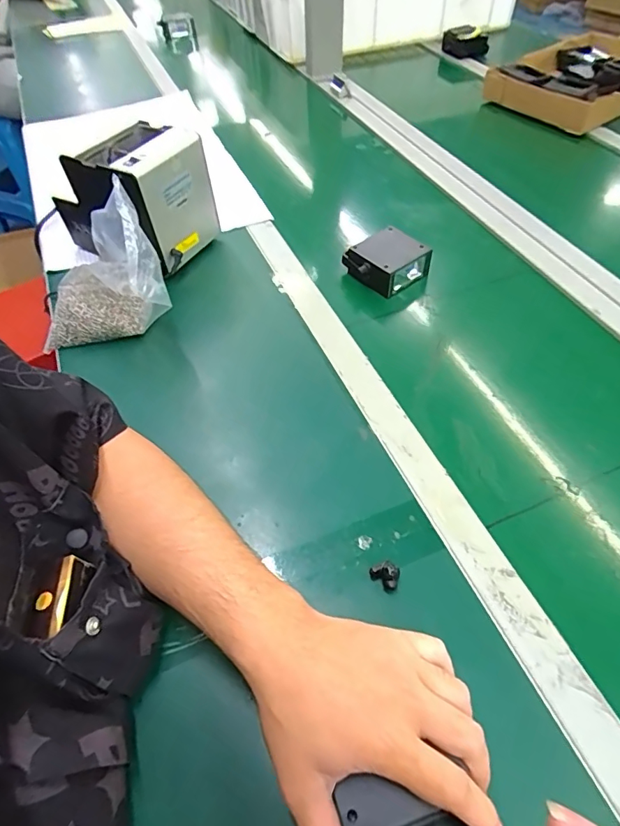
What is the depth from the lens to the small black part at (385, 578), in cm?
39.3
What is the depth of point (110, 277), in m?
0.47
